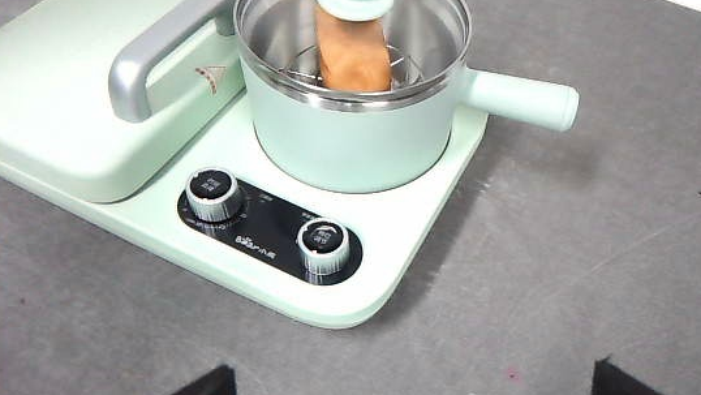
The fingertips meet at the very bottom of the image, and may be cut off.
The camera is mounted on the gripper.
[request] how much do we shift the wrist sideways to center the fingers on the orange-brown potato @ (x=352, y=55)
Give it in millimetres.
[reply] Best guess: 42 mm to the left.
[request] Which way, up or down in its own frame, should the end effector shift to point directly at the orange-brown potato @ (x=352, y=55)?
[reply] Shift up.
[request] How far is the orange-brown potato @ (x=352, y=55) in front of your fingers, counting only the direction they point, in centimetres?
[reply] 31 cm along the approach axis.
